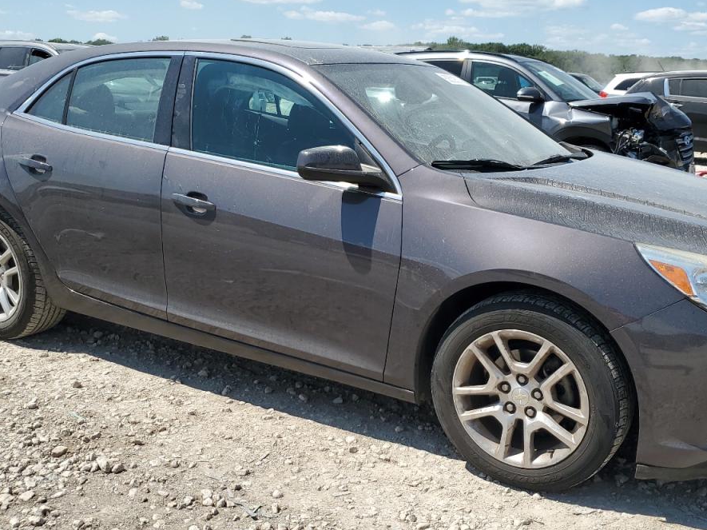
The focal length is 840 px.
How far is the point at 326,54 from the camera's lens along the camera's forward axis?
13.3 feet

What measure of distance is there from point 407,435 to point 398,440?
0.07m

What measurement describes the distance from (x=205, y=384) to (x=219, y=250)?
0.88 m

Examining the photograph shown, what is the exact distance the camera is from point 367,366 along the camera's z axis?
3.51 m

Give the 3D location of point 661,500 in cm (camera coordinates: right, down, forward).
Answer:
(122, 93, 322)

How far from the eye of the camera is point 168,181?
12.8 feet

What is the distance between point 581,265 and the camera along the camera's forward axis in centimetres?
299

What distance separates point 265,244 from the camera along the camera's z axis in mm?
3635

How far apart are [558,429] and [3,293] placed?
3179 mm

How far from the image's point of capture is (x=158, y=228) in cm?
394

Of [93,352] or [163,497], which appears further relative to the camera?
[93,352]

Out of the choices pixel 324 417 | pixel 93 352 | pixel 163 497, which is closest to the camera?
pixel 163 497

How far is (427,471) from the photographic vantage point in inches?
136

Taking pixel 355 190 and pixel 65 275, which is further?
pixel 65 275

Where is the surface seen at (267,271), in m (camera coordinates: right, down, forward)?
(-0.37, 0.03, 3.65)

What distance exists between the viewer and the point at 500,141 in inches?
158

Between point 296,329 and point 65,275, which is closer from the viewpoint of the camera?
point 296,329

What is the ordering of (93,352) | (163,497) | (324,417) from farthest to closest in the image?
(93,352), (324,417), (163,497)

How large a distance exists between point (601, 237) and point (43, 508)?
2.30m

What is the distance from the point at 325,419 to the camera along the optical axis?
12.9ft

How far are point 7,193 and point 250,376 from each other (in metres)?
1.58

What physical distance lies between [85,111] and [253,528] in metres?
2.43

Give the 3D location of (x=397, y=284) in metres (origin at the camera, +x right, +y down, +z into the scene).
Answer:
(0.18, 0.08, 3.34)
